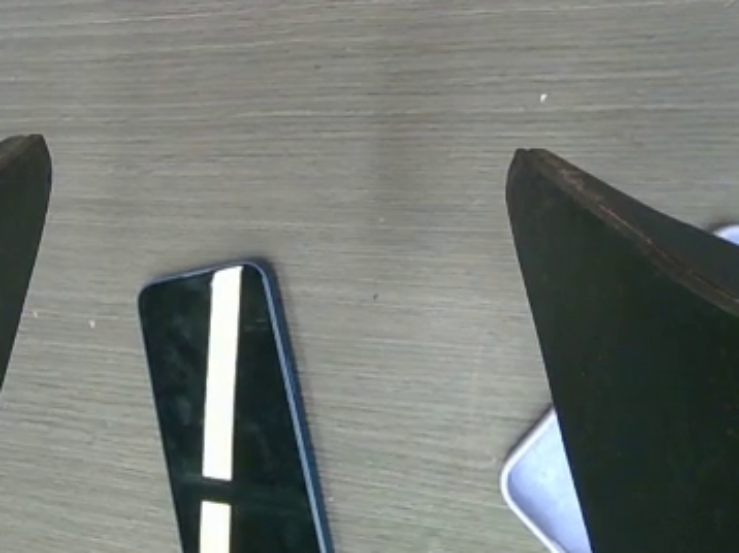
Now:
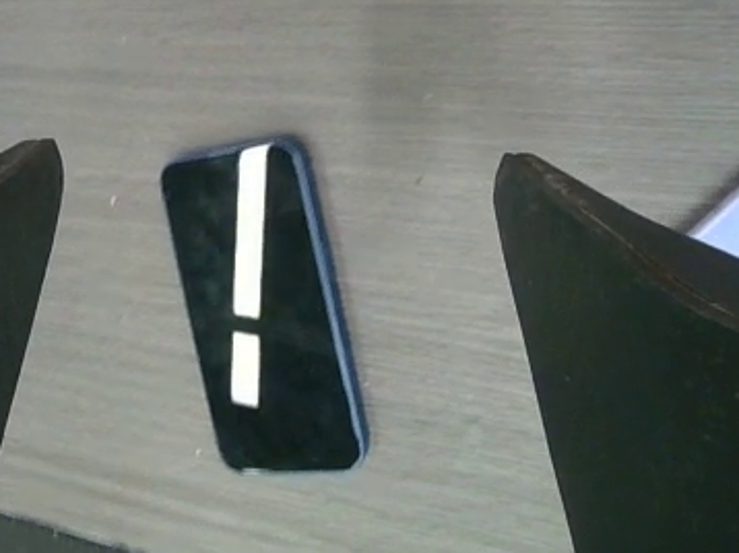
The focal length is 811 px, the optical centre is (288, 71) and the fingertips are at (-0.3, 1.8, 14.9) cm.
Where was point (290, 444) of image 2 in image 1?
out of view
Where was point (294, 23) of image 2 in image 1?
[262, 155]
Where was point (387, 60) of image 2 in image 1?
[345, 186]
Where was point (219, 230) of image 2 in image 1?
[192, 347]
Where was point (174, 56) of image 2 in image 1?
[154, 186]
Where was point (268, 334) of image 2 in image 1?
[238, 449]
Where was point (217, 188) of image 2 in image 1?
[191, 307]
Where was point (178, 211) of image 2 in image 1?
[153, 331]
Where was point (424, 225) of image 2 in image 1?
[381, 340]
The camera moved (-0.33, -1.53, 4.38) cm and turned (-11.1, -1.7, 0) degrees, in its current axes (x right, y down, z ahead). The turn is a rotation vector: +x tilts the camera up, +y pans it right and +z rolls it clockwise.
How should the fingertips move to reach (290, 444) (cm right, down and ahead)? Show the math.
In image 1: out of view, so can't triangulate
Estimated depth ≈ 35.3 cm
Right of the camera ≈ 0.1 cm
Down from the camera ≈ 16.4 cm
Offset = (right, down, depth) - fingertips = (0.1, 16.4, 35.3) - (-0.3, 1.8, 14.9) = (0.4, 14.6, 20.4) cm
Would closing now pinch that exact spot? no
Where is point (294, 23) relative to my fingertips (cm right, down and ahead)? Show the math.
In image 1: (262, 155)
Lens distortion: small
With the camera's turn undone = (262, 155) rotated by (11.1, 1.7, 0) degrees = (286, -3)
Disparity in y = -3 - 23 = -26 px
Pixels from centre = -3 - 71 = -74 px
Depth = (focal length * move down - pixels from centre * move ahead) / disparity = (811 * (-1.53) - (-74) * 4.38) / (-26) = (-1240.83 - (-324.12)) / (-26) = -916.71 / (-26) = 35.3 cm
Right of the camera = (x - centre x) * depth / focal length = (294 - 288) * 35.3 / 811 = 0.3 cm
Down from the camera = (y - centre y) * depth / focal length = (23 - 71) * 35.3 / 811 = -2.1 cm
Offset = (right, down, depth) - fingertips = (0.3, -2.1, 35.3) - (-0.3, 1.8, 14.9) = (0.6, -3.9, 20.4) cm
Would closing now pinch that exact spot? no
